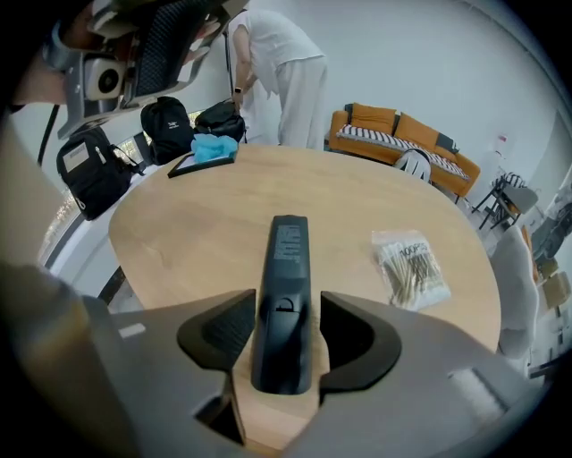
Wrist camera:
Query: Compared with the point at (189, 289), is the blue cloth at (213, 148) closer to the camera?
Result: no
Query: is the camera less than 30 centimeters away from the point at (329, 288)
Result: yes
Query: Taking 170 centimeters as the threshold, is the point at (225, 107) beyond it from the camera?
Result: no
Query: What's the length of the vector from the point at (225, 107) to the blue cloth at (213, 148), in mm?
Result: 803 millimeters
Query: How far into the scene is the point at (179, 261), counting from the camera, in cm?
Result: 13.9 centimeters
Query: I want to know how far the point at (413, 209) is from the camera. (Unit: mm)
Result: 198 millimeters
